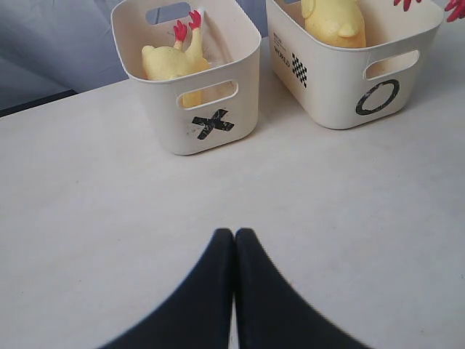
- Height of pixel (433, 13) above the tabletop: 13.6 cm
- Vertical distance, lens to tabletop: 38.4 cm
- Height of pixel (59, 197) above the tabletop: 0.0 cm
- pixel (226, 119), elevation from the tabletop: 5.7 cm
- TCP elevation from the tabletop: 27.4 cm
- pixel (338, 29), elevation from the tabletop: 11.8 cm
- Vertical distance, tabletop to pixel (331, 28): 11.8 cm
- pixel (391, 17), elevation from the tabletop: 9.3 cm
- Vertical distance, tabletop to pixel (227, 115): 6.2 cm
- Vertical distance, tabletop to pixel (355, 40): 9.9 cm
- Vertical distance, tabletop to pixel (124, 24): 12.4 cm
